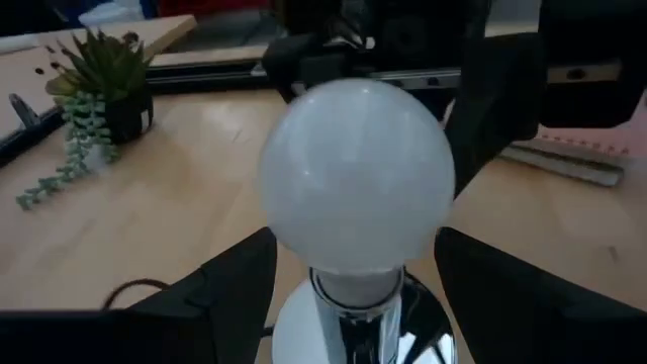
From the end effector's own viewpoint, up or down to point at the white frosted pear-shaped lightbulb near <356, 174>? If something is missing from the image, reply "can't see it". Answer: up
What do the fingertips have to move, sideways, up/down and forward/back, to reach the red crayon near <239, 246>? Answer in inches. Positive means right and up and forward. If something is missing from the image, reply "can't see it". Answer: can't see it
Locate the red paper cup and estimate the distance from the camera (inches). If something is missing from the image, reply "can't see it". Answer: can't see it
